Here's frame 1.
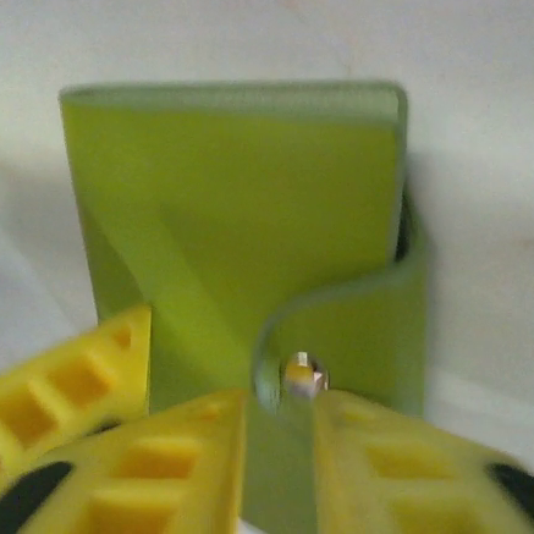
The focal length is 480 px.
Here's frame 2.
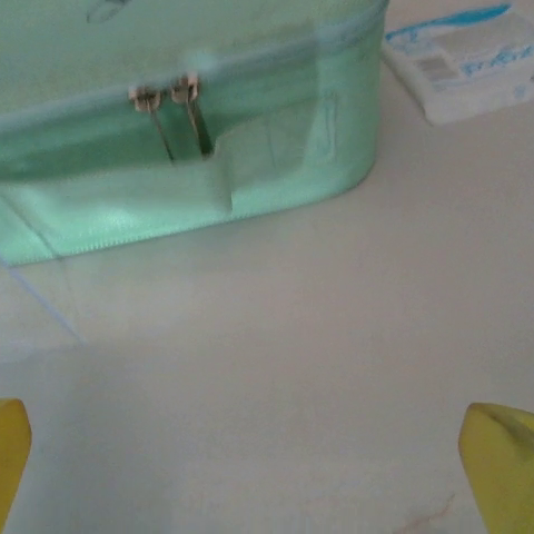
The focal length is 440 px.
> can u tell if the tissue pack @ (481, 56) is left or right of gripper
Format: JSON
{"answer": "right"}
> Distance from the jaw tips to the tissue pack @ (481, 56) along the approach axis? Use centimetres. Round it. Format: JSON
{"answer_cm": 23}
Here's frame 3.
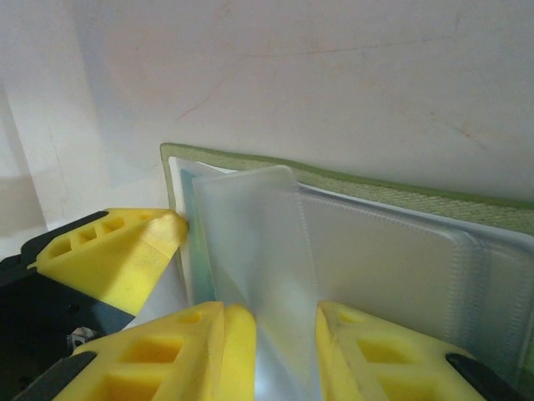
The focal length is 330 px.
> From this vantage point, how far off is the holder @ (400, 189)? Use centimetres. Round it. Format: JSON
{"answer_cm": 8}
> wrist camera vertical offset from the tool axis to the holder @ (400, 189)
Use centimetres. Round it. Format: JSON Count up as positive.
{"up_cm": 4}
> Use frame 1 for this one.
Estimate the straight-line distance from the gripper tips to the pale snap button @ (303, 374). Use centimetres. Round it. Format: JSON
{"answer_cm": 1}
